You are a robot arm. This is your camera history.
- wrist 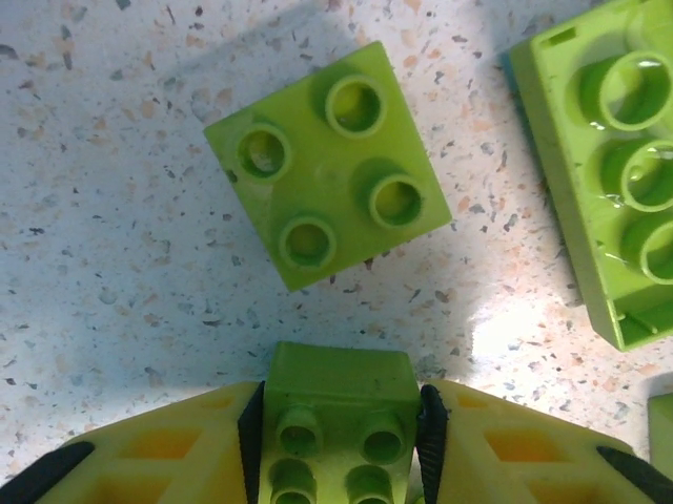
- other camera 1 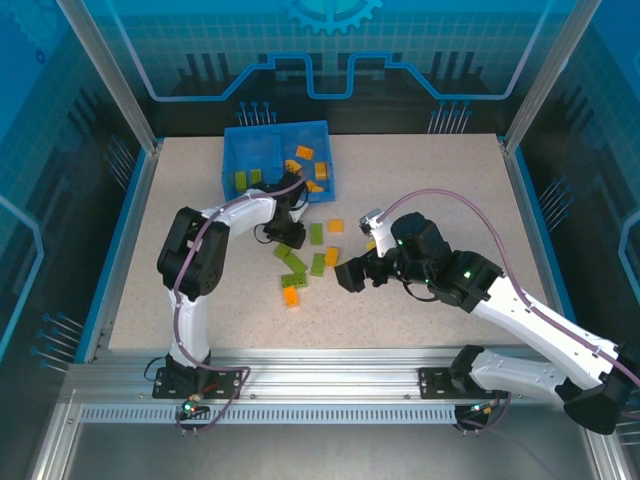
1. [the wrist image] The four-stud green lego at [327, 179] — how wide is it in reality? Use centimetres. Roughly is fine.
About 3 centimeters, judging by the image.
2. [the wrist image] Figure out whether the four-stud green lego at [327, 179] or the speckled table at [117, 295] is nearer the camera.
The four-stud green lego is closer to the camera.
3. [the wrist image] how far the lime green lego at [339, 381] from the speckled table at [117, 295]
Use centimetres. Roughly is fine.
Best guess: 5 centimeters.
